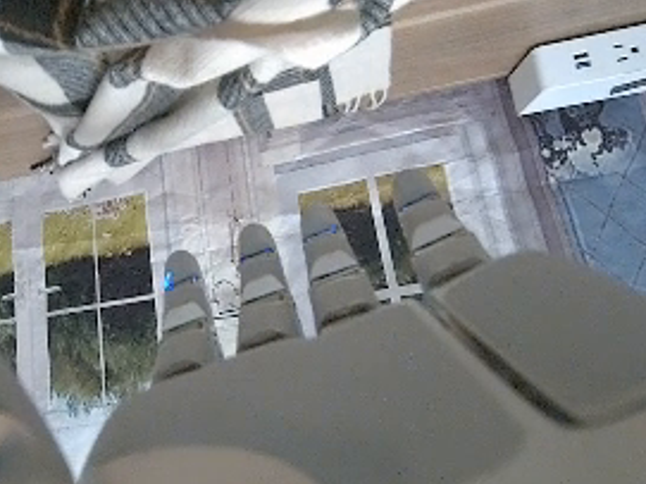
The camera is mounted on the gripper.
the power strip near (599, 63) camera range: 593 millimetres.
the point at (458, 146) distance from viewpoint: 659 millimetres.
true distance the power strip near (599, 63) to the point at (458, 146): 144 millimetres.
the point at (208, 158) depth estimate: 654 millimetres.
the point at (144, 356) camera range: 618 millimetres.
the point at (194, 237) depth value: 640 millimetres.
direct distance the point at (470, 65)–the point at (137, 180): 404 millimetres.
